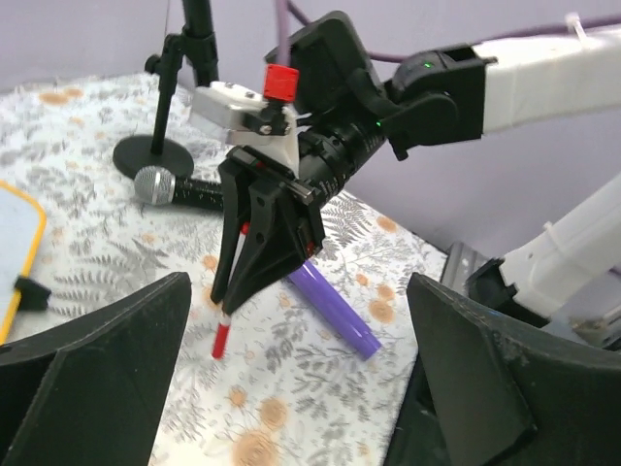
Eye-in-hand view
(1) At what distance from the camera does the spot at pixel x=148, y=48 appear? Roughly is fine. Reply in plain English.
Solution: 796 mm from the camera.
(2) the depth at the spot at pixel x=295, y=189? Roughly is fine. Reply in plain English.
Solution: Roughly 261 mm from the viewpoint.
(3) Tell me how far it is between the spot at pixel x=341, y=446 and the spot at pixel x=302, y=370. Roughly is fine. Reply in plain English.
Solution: The distance is about 83 mm.
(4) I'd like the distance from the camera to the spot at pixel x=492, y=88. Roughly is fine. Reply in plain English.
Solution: 272 mm or so.
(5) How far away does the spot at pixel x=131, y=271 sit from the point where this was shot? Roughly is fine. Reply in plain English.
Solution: 424 mm or so.
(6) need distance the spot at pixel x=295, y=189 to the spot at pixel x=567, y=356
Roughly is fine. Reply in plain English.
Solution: Straight line: 205 mm.
